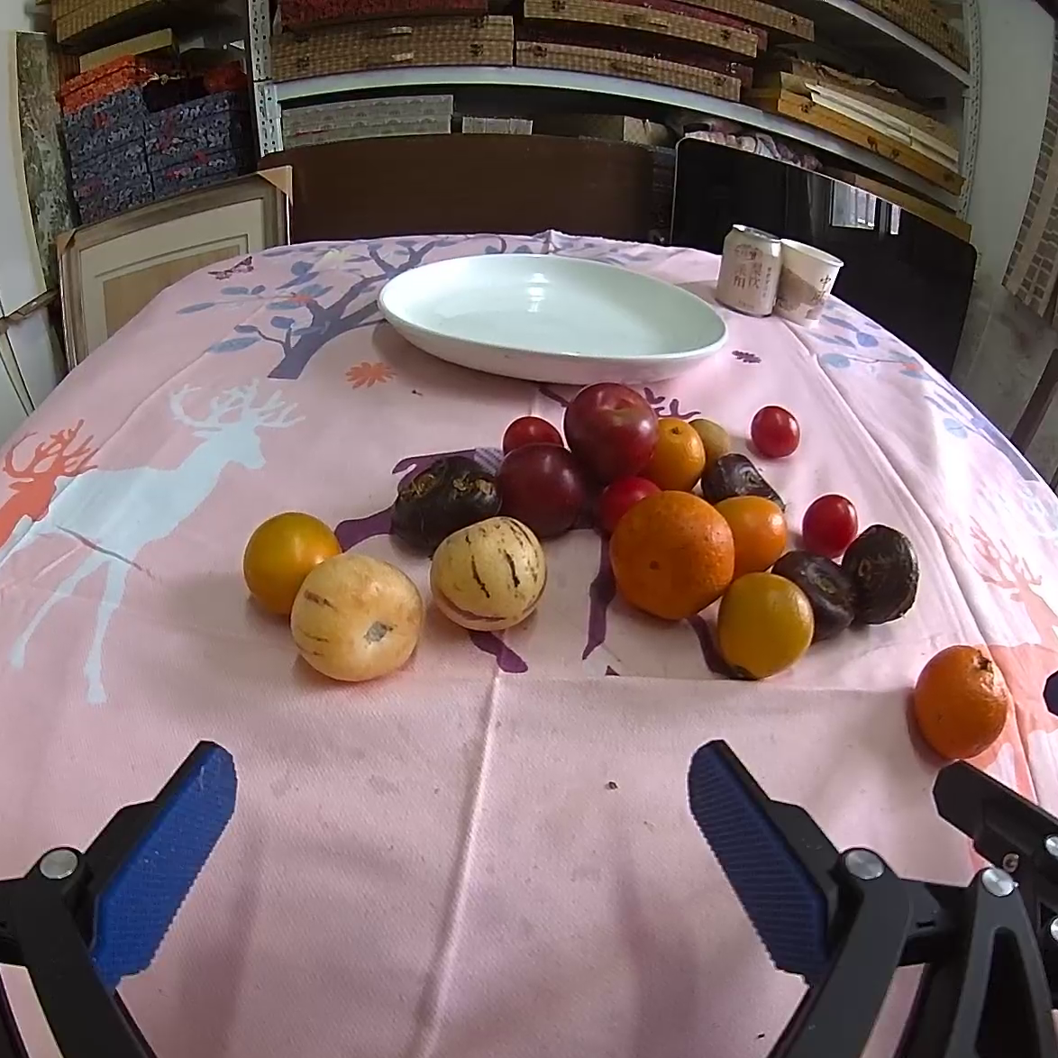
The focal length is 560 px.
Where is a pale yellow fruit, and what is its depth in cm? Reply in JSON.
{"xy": [356, 620], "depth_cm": 16.3}
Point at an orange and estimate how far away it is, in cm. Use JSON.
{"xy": [671, 551], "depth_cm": 17.9}
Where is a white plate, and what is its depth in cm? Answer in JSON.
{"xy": [541, 319], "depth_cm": 39.4}
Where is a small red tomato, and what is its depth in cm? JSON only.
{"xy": [776, 429], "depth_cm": 26.9}
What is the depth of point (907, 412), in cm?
33.3
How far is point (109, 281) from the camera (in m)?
1.001
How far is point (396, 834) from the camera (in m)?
0.149
